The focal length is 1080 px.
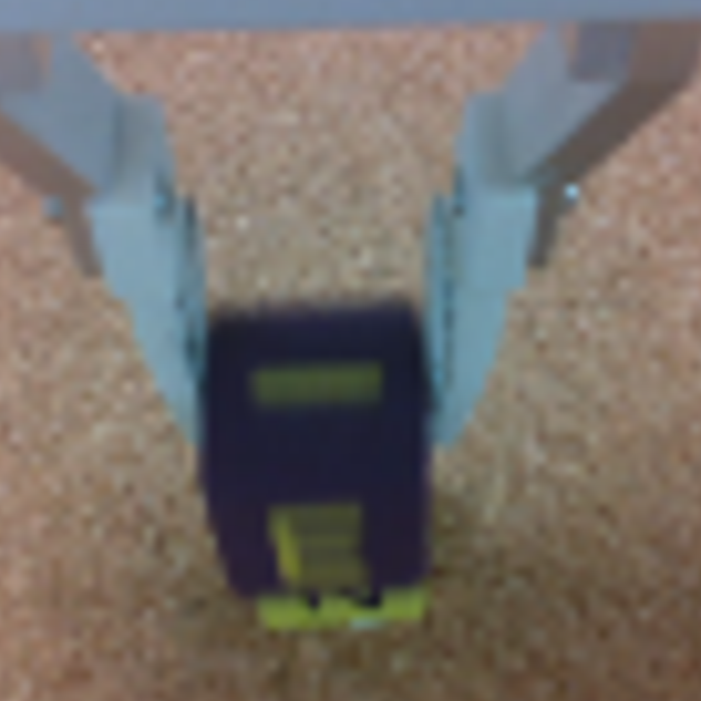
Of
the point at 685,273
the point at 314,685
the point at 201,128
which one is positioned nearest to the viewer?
the point at 314,685

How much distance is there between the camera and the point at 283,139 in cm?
31.3

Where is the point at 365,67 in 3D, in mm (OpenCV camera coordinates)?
(5, -86, 331)

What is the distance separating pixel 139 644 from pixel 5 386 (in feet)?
0.253

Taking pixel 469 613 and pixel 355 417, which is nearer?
pixel 355 417

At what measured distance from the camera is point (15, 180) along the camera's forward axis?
307 millimetres

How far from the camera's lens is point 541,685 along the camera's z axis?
0.217 m

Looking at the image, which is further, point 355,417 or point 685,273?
point 685,273

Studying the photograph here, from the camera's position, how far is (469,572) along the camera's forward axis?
0.231m

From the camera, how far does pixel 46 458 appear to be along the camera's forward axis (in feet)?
0.826

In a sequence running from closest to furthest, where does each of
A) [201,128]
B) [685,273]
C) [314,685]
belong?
[314,685], [685,273], [201,128]

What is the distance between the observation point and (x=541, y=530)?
236mm

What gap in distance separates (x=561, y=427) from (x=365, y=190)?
0.297ft

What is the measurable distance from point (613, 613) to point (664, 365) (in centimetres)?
6.6

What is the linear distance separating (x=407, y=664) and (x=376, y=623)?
0.011 metres

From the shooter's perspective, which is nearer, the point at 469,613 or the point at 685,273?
the point at 469,613

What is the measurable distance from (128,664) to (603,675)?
0.316ft

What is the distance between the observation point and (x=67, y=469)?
0.820ft

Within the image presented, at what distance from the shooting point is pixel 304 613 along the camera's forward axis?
0.219 meters

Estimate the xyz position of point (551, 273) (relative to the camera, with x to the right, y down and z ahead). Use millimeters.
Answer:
(52, -20, 280)

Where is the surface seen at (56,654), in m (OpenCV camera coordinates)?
(-0.061, 0.063, 0.224)

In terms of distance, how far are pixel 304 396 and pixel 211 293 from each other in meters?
0.119

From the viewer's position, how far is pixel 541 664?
219mm
